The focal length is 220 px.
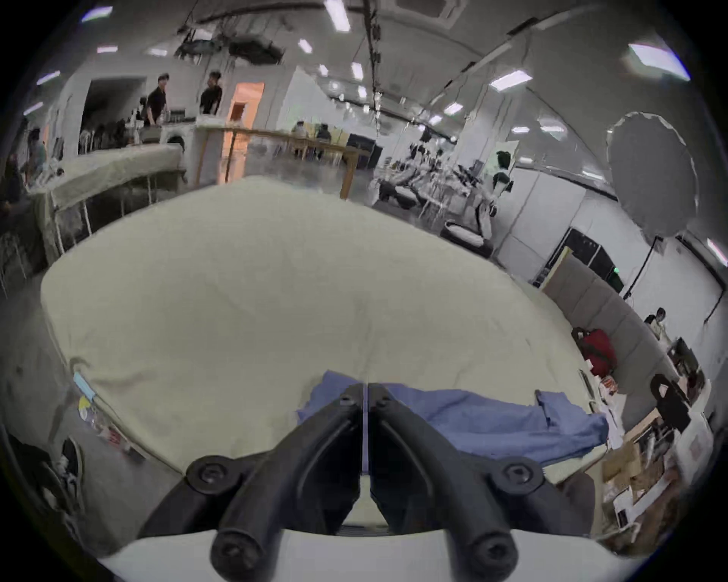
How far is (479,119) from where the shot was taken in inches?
154.41

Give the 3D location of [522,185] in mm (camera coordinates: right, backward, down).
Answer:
(2691, -2729, -1820)

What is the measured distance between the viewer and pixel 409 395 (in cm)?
25.2

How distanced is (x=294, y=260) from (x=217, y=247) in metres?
0.171

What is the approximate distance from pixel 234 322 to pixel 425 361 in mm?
291

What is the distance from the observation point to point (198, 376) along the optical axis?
0.181 m

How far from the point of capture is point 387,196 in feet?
11.554

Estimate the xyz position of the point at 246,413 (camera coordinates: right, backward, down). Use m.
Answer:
(-0.121, -0.178, 0.125)

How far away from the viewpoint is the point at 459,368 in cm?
33.6

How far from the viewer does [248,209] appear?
564mm

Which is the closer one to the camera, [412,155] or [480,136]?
[412,155]

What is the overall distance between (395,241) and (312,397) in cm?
62.4

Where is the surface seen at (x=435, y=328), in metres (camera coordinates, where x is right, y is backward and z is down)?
(0.141, -0.408, 0.072)

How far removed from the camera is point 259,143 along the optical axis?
4998 mm

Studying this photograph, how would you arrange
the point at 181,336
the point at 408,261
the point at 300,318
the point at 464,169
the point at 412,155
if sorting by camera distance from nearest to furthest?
the point at 181,336 < the point at 300,318 < the point at 408,261 < the point at 464,169 < the point at 412,155

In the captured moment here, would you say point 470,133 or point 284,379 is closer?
point 284,379

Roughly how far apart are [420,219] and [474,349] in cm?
337.1

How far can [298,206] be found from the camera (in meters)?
0.707

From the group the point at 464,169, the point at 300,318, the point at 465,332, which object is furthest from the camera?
the point at 464,169

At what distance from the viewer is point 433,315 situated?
44.3cm

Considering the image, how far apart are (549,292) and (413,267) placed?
121.7cm

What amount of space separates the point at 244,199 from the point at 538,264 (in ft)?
10.705
